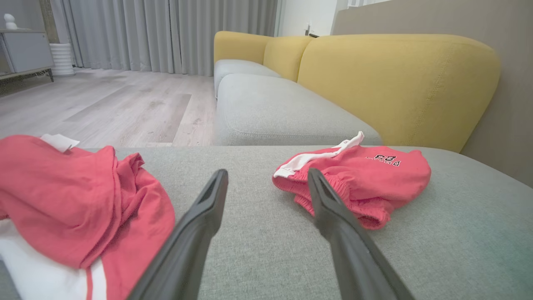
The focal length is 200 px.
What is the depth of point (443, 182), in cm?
35.3
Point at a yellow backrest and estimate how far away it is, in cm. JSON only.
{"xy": [413, 81], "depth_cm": 66.3}
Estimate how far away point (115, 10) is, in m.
2.64
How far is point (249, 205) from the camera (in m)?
0.24
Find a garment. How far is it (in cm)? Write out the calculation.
Location: (378, 176)
Edge pixels: (290, 158), (414, 198)
Span in the image = √((414 − 290)² + (198 − 158)²) = 130 px
Actual span ≈ 16.3 cm
Depth = focal length × actual span / span in the image = 200 × 16.3 / 130 = 25.1 cm
